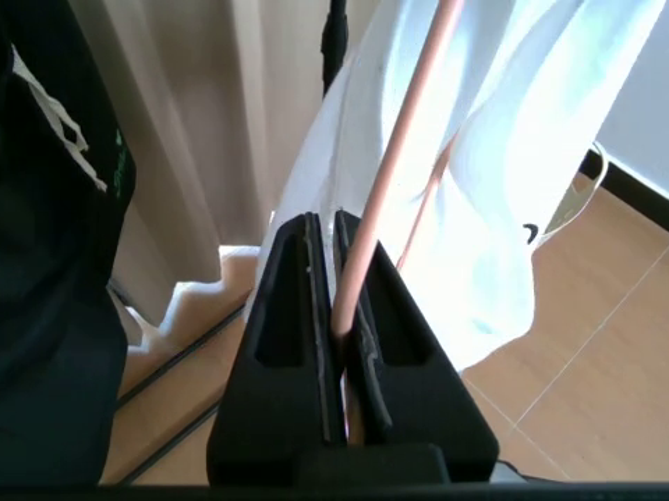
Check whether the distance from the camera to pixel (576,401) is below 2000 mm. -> yep
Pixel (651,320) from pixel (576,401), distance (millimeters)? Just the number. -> 342
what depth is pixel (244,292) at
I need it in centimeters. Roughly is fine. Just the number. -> 126
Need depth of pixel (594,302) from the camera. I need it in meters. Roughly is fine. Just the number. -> 1.34
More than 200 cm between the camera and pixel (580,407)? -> nope
